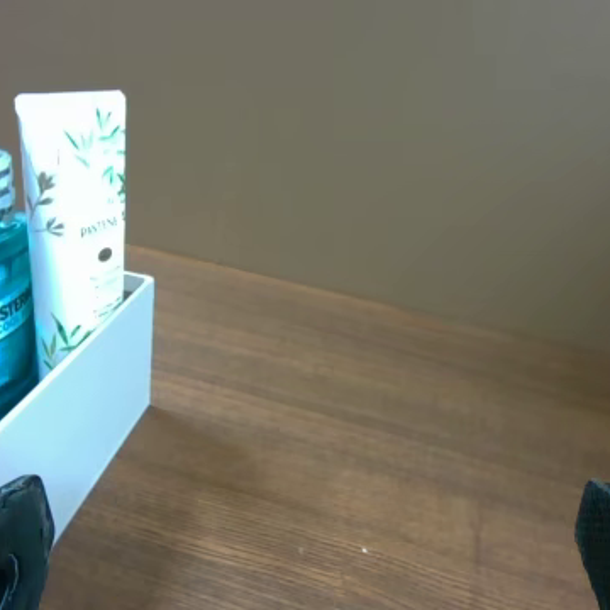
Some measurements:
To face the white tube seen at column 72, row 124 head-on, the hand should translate 130 mm left and 39 mm up.
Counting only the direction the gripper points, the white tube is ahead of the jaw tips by 214 mm.
